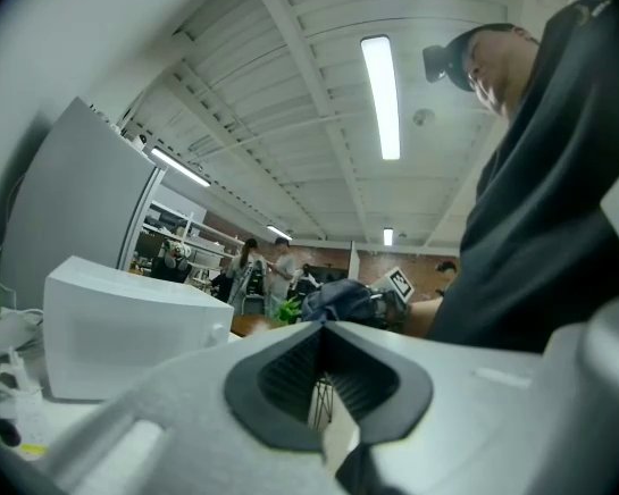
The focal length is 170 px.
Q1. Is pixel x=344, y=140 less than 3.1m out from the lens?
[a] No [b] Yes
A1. [b]

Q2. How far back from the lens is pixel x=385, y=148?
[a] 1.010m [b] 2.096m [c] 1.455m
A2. [c]

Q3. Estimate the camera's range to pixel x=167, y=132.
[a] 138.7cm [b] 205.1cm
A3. [b]

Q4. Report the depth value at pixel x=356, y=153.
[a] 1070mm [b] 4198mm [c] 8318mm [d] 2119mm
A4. [d]

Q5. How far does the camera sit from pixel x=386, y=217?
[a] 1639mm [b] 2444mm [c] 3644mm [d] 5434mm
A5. [c]

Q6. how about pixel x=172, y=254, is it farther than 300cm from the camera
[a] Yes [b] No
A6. [b]

